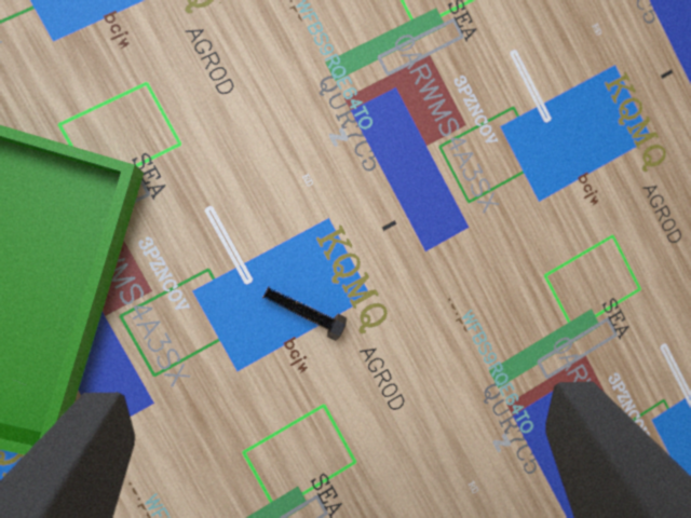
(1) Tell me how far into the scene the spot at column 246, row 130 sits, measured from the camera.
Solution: approximately 31.1 centimetres
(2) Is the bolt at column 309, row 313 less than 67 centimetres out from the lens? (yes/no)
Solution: yes
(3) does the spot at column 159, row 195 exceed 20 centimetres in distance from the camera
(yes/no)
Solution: yes
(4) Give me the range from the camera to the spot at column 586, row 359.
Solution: approximately 33.8 centimetres
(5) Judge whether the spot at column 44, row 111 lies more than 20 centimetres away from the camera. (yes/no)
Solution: yes
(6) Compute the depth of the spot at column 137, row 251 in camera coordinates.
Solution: approximately 30.1 centimetres
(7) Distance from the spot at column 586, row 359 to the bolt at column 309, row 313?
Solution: approximately 17.0 centimetres
